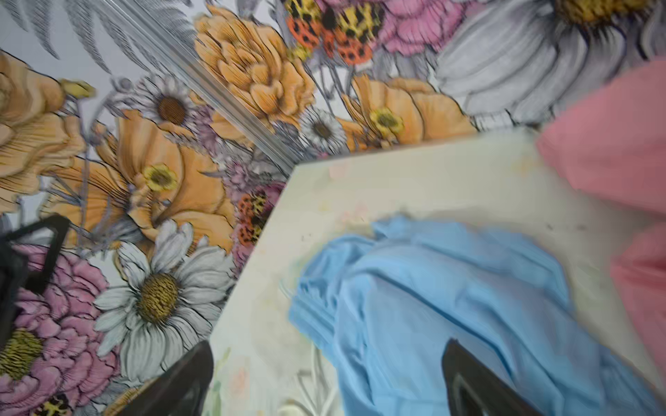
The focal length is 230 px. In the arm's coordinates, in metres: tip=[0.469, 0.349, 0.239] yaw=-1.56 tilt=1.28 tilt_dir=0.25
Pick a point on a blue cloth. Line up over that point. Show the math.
Blue cloth: pixel (431, 283)
Going straight down, the gripper lands at: (468, 399)
Error right in the picture ≈ 0.008 m (measured in the arm's xy plane; from this camera angle, the point appears left of the landing spot)
Error up in the picture ≈ 0.093 m
Picture right, in the arm's axes = (cos(yaw), sin(yaw)) = (cos(-1.56), sin(-1.56)) = (0.011, -1.000)
Picture up, in the arm's axes = (-sin(yaw), cos(yaw)) = (1.000, 0.011)
Move = error right × picture right + error up × picture up = 0.008 × (0.011, -1.000) + 0.093 × (1.000, 0.011) = (0.093, -0.007) m
Goal = tip + move = (0.469, 0.349) + (0.093, -0.007) = (0.562, 0.342) m
Length of the move = √(0.093² + (-0.007)²) = 0.093 m
Already lined up (within 0.02 m)? 0.093 ≥ 0.02, so no
